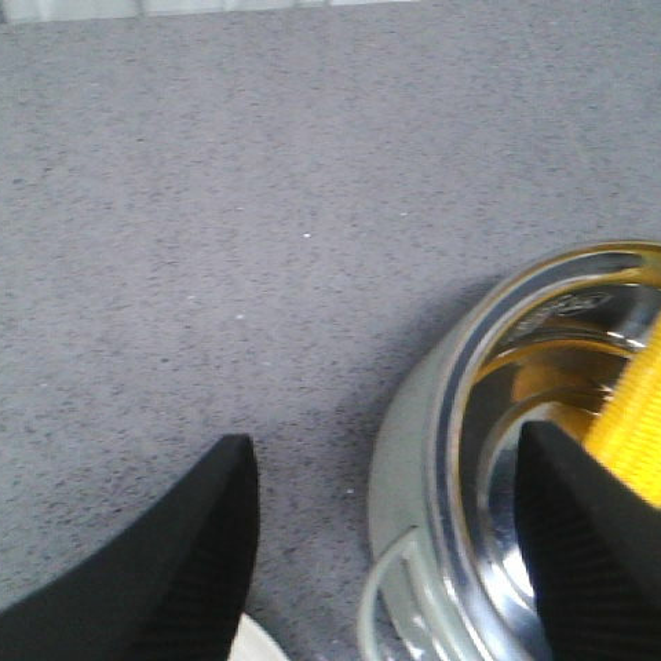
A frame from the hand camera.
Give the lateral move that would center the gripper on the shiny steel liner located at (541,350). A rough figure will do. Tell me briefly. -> Close to 10 cm right.
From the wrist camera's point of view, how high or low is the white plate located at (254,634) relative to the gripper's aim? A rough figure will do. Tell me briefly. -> Nudge it 21 cm down.
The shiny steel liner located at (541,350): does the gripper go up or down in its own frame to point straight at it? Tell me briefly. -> Move down.
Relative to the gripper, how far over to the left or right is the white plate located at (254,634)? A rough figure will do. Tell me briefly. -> For the white plate located at (254,634): 6 cm left.
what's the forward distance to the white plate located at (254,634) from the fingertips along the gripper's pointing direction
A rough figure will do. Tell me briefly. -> 16 cm in the pointing direction.
